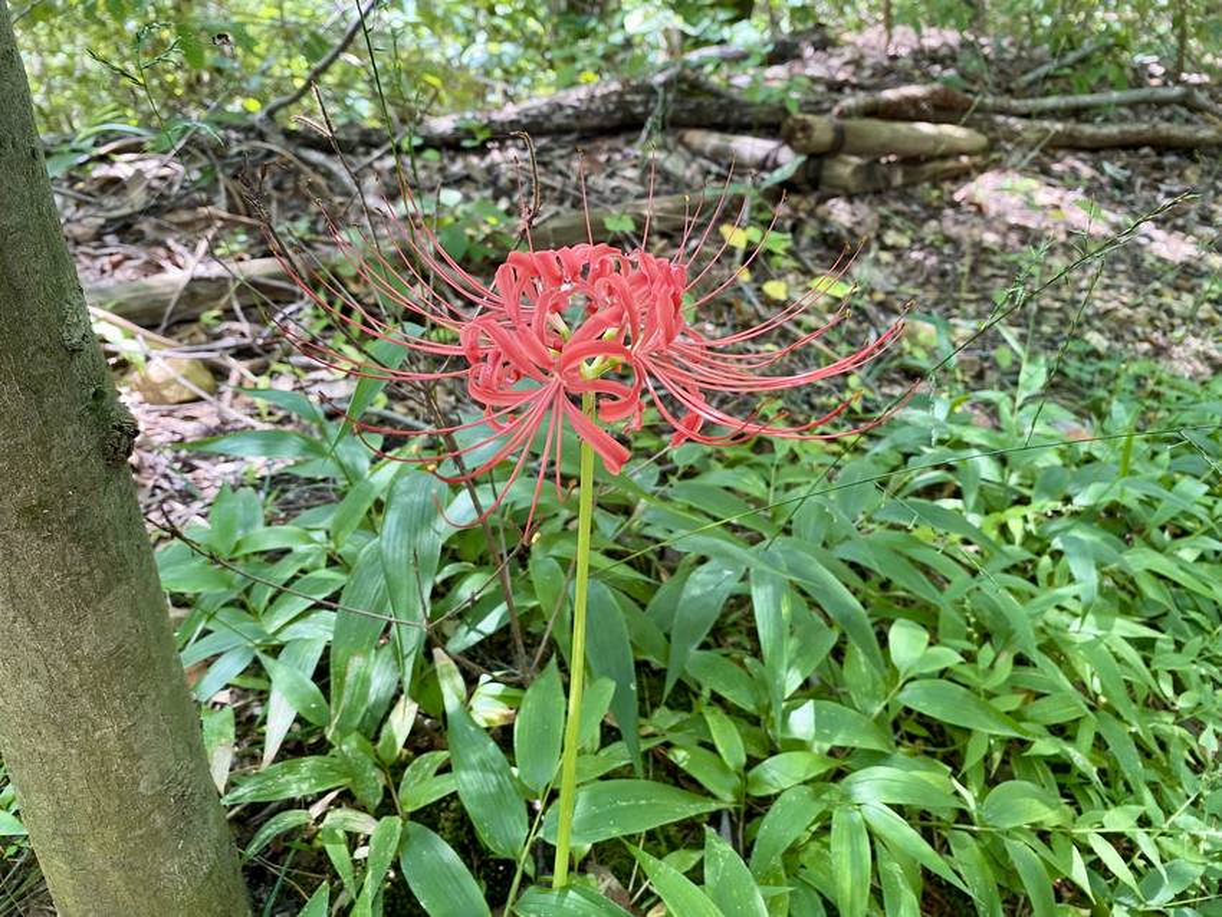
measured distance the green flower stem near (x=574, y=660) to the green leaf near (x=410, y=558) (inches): 5.7
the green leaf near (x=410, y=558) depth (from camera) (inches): 22.2
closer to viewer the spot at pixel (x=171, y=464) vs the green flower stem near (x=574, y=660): green flower stem near (x=574, y=660)
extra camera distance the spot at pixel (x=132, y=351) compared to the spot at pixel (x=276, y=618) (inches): 9.6
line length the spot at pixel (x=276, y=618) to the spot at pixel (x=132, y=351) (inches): 12.8
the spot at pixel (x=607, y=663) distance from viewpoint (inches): 22.0
